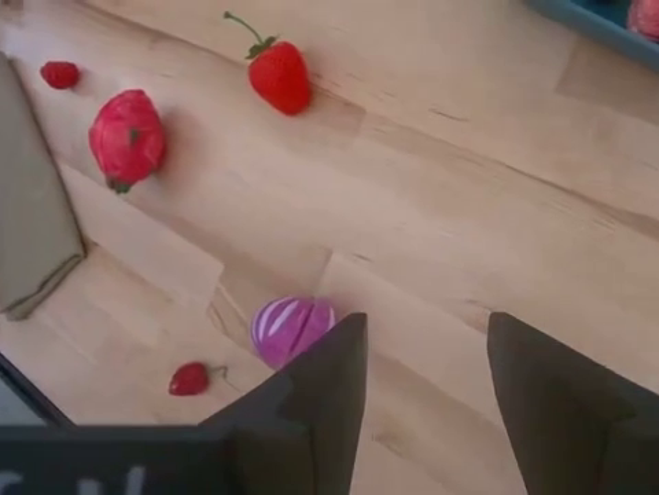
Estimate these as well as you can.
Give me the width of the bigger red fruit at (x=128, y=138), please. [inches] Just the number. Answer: 2.0
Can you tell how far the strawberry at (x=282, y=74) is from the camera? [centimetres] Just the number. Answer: 28.0
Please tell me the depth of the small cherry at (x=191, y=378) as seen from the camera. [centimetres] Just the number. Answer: 31.5
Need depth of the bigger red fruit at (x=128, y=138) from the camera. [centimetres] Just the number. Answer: 31.5
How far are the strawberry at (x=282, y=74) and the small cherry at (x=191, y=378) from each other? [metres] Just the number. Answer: 0.217
